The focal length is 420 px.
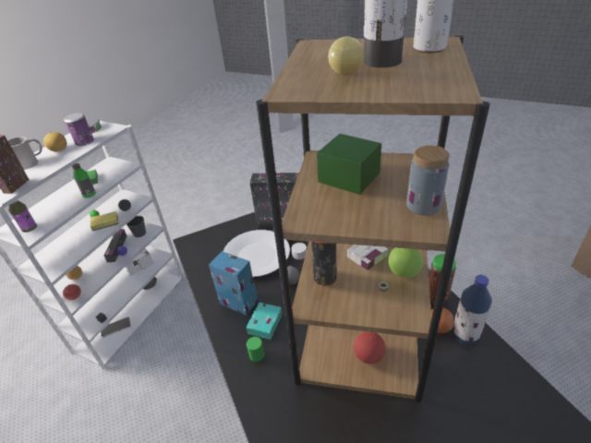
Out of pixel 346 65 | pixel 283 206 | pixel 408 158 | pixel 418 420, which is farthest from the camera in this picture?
pixel 283 206

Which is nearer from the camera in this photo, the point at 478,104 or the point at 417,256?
the point at 478,104

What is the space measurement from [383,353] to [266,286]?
0.427 metres

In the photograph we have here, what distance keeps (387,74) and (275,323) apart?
0.753 meters

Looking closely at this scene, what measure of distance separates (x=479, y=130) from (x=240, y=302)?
824 millimetres

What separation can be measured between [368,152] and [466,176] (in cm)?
23.0

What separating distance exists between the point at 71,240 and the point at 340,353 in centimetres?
130.9

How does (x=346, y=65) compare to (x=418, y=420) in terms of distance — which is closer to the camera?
(x=346, y=65)

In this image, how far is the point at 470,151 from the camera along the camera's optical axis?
21.72 inches

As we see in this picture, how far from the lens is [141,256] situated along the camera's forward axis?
210.6 cm

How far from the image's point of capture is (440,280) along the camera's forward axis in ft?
2.331

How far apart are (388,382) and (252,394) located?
12.90 inches

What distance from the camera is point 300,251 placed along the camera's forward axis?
4.410 feet

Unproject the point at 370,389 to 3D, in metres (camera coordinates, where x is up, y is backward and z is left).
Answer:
(-0.395, -0.980, -0.178)

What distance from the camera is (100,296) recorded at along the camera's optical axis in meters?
2.011

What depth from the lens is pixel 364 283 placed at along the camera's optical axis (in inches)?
36.41

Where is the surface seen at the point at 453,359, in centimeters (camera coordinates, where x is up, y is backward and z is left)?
(-34.6, -104.2, -39.7)

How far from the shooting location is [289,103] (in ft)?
1.856

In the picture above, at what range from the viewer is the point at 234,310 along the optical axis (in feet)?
3.987

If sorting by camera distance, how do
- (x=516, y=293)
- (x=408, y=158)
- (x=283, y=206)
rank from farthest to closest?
(x=516, y=293)
(x=283, y=206)
(x=408, y=158)

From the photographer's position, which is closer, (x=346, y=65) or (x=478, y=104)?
(x=478, y=104)

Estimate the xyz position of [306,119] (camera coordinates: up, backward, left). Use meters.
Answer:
(0.216, -0.880, -0.022)

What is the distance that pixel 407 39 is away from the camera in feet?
2.435
